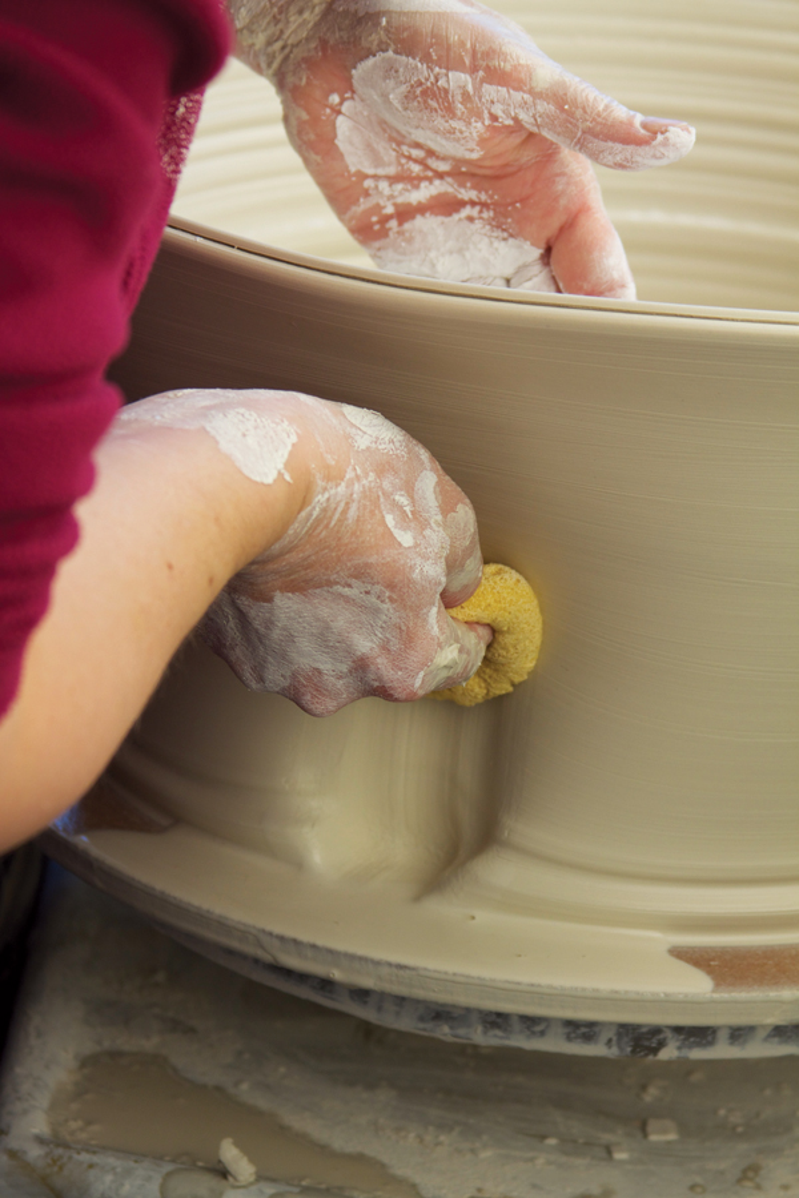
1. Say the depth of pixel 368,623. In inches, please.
Maybe 19.8in.
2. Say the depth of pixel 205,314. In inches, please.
Maybe 20.5in.
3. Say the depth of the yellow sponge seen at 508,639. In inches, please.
Maybe 21.3in.
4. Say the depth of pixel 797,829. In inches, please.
Maybe 21.6in.
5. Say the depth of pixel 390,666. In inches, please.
Maybe 20.1in.
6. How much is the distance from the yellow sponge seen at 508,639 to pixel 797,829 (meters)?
About 0.118m.
